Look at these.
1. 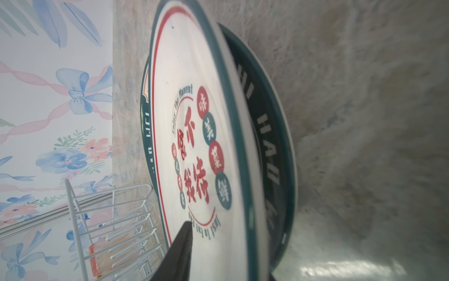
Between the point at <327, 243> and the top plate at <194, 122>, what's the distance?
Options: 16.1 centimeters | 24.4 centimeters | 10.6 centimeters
10.6 centimeters
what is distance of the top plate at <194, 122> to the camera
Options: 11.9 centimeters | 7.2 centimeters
11.9 centimeters
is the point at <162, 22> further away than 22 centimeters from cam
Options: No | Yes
No
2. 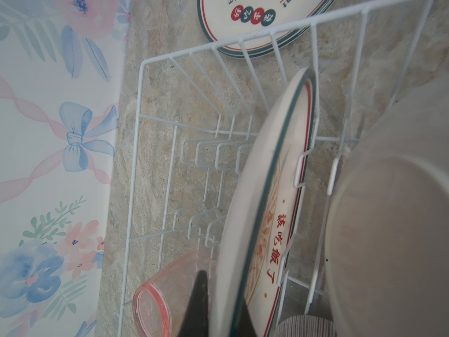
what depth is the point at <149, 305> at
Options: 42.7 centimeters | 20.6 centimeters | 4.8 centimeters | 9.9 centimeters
20.6 centimeters
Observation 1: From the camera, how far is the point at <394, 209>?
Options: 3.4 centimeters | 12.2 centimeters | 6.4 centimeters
6.4 centimeters
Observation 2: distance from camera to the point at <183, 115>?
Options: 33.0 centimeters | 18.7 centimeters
33.0 centimeters
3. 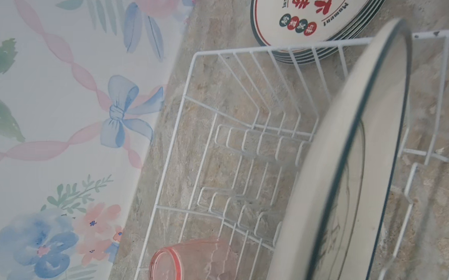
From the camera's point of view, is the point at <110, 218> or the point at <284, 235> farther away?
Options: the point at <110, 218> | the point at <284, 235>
the point at <110, 218>
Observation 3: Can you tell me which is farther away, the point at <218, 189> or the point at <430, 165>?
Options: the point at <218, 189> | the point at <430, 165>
the point at <218, 189>
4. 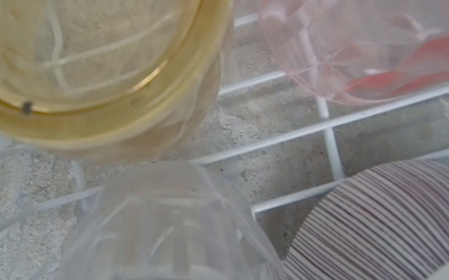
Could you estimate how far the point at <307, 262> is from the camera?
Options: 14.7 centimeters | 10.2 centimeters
14.7 centimeters
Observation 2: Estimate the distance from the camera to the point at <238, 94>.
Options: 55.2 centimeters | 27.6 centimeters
27.6 centimeters
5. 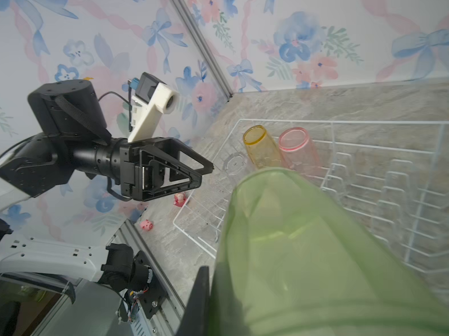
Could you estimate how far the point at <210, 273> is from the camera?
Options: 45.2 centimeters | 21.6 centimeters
45.2 centimeters
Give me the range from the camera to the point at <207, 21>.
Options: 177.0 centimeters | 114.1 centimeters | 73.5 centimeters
73.5 centimeters
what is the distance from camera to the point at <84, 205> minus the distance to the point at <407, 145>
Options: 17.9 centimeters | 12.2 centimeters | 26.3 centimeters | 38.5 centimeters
26.3 centimeters
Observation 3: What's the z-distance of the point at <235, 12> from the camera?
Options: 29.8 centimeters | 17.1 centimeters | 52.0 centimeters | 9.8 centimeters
52.0 centimeters
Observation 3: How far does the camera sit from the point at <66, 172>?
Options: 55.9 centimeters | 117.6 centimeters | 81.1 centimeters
55.9 centimeters
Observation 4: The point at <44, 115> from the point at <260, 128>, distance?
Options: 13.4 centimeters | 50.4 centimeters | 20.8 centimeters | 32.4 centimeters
13.4 centimeters
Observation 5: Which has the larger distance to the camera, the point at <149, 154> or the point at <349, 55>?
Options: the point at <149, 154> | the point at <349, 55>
the point at <349, 55>
